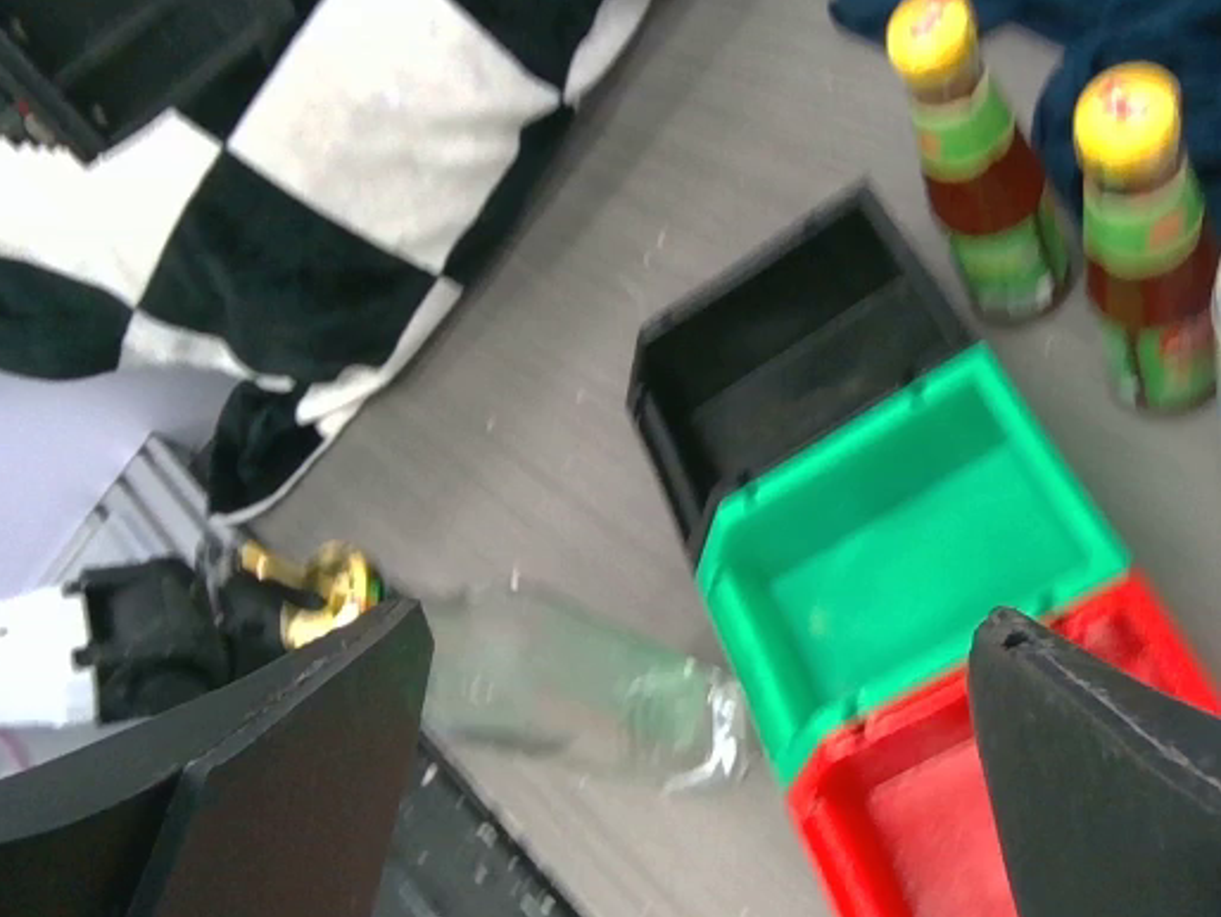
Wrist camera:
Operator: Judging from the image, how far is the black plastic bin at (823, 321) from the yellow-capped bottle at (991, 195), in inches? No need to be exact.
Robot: ~6 inches
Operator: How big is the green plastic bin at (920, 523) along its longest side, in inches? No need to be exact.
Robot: ~7 inches
